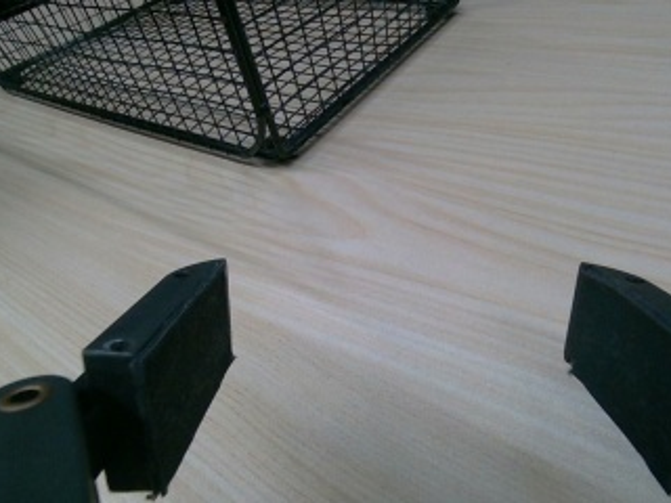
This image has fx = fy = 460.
Q: Which is nearer in depth, the point at (164, 229) or the point at (382, 95)?
A: The point at (164, 229)
Q: whether the point at (3, 327) is farther from the viewer than the point at (655, 36)
Write 1 for yes and 0 for no.
A: 0
Q: How far is the point at (206, 166) from where the picture was taken?
A: About 24.4 cm
